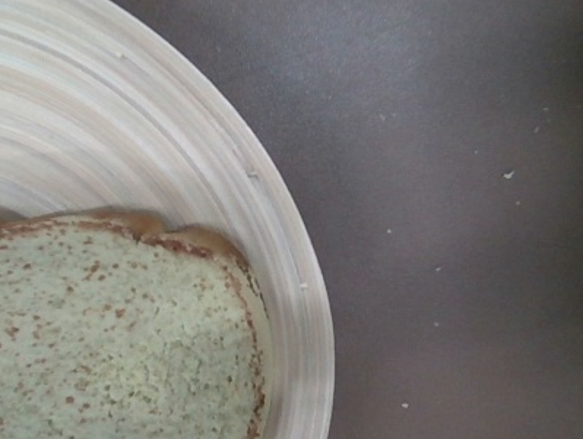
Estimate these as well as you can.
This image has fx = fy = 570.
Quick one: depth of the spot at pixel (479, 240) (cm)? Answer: ~25.2 centimeters
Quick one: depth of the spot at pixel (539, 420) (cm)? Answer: ~26.8 centimeters
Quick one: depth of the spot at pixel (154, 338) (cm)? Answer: ~19.8 centimeters
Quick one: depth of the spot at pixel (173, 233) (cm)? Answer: ~19.7 centimeters
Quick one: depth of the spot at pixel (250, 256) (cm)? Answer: ~20.3 centimeters
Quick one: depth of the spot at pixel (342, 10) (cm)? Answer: ~23.1 centimeters
